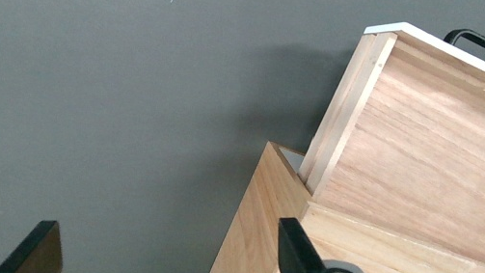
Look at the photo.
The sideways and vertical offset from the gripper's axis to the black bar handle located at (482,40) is 0.33 metres right and 0.11 metres up.
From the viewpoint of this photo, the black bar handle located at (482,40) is 0.42 metres away.
